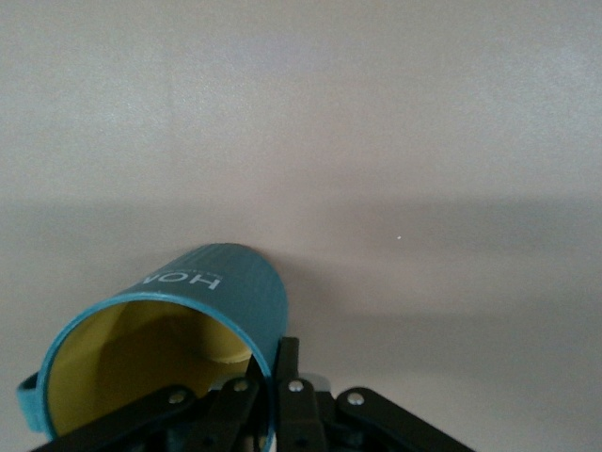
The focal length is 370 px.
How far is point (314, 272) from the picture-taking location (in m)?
0.210

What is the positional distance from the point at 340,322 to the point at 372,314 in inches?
0.76

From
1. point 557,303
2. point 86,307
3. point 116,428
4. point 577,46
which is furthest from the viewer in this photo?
point 86,307

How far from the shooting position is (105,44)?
19.4 cm

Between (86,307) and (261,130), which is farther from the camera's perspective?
(86,307)

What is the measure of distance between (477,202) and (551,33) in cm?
8.8

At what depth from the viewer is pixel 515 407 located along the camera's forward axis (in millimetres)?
217

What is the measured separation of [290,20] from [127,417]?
0.604ft

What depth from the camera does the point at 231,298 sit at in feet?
0.426

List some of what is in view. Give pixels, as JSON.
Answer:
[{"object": "cup", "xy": [197, 311]}]

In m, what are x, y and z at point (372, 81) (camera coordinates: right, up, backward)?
(0.035, 0.075, -0.187)

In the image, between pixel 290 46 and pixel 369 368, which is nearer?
pixel 290 46

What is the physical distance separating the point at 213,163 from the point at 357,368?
0.148m

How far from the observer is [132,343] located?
169 millimetres

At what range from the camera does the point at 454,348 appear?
21.3 centimetres

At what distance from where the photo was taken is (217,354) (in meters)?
0.211

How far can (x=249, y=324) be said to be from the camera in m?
0.123

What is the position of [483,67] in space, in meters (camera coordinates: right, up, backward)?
(0.090, 0.081, -0.182)
